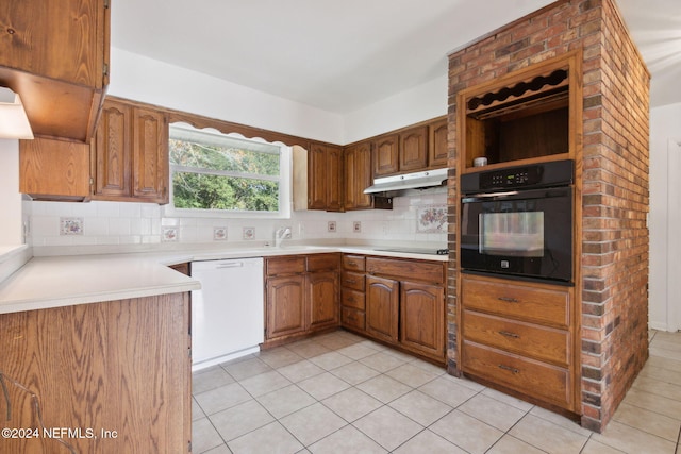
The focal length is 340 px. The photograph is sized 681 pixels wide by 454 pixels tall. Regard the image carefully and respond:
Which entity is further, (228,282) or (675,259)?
(675,259)

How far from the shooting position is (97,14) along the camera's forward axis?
1198 mm

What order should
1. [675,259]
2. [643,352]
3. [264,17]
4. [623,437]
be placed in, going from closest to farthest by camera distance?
[623,437]
[264,17]
[643,352]
[675,259]

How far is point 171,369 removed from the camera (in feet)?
4.30

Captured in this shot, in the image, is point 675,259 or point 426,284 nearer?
point 426,284

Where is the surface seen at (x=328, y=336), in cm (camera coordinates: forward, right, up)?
(346, -12, -112)

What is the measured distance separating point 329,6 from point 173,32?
1161 mm

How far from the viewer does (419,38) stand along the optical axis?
2496mm

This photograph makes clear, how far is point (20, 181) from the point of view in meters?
2.01

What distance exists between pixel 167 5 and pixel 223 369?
262 centimetres

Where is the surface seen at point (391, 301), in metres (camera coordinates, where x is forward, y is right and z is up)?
(3.06, 0.46, -0.67)

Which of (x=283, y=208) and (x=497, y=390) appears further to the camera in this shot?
(x=283, y=208)

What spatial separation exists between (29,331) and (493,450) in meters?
2.04

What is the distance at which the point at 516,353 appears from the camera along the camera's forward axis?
7.17 feet

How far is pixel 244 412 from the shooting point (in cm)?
209

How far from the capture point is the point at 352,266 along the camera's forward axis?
11.4 feet

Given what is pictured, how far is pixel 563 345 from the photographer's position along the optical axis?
198cm

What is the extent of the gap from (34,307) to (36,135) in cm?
146

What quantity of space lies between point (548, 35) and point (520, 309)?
5.59 feet

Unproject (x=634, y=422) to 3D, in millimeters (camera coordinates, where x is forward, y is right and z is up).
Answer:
(1961, 1698, -1130)

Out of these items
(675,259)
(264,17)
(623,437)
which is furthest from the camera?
(675,259)

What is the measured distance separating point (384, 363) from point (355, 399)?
64 cm

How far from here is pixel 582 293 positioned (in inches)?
75.5
